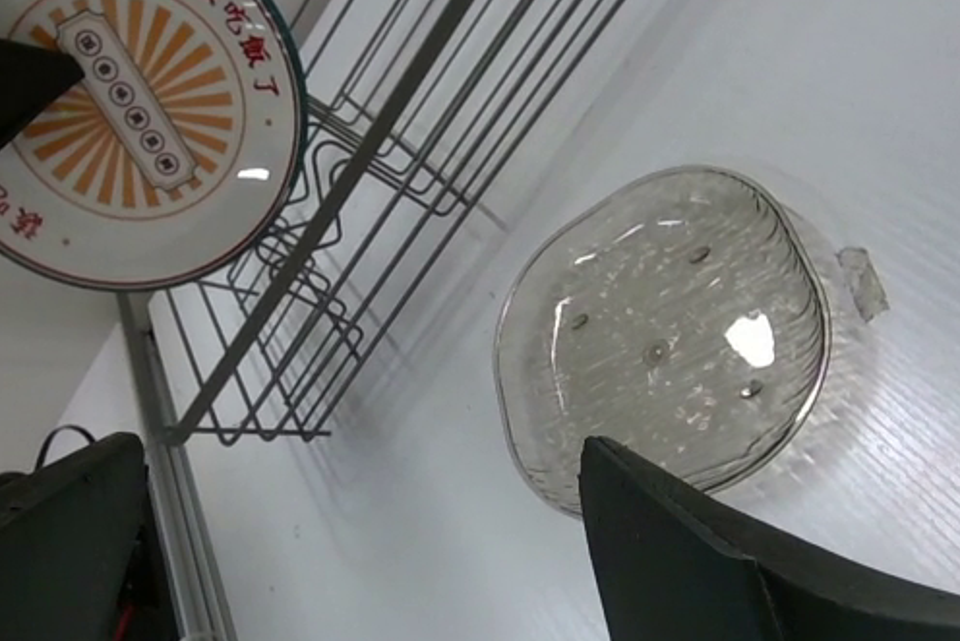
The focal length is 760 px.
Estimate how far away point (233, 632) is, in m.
0.499
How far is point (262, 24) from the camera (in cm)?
37.0
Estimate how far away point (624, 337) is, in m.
0.337
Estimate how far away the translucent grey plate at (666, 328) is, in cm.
33.3
